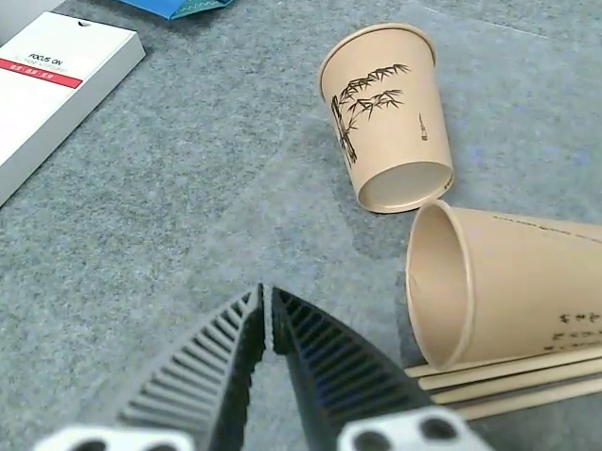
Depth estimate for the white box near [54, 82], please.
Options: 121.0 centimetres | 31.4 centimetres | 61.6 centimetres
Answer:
31.4 centimetres
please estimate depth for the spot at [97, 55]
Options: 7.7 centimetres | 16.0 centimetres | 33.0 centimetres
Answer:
33.0 centimetres
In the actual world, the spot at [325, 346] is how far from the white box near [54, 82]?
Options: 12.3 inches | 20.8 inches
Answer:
12.3 inches
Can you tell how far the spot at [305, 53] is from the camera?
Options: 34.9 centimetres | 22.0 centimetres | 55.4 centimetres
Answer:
34.9 centimetres
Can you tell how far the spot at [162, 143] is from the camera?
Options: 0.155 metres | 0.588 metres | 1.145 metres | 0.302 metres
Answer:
0.302 metres
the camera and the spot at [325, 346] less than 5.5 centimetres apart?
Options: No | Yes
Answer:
No
